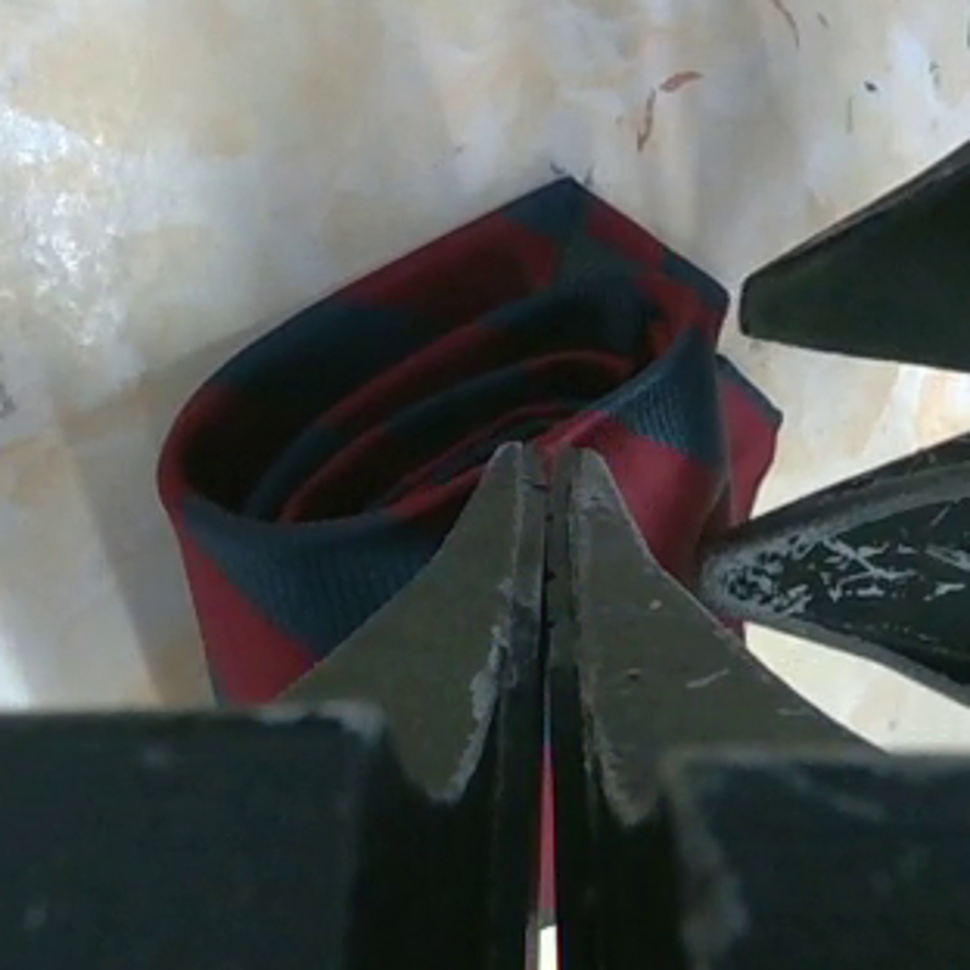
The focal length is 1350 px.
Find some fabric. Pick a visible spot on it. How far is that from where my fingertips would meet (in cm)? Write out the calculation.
Where the fingertips would meet: pixel (547, 486), depth: about 14.9 cm
Fabric: pixel (530, 334), depth: about 21.0 cm
Ahead = object depth - fingertip depth = 21.0 - 14.9 = 6.1 cm
Right of the fingertips: about -0.3 cm
Down from the fingertips: about -1.6 cm
Straight-line distance = sqrt(ahead^2 + right^2 + down^2) = sqrt(6.1^2 + (-0.3)^2 + (-1.6)^2) = 6.3 cm
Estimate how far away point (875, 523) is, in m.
0.177
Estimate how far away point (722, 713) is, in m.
0.080
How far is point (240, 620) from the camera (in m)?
0.162
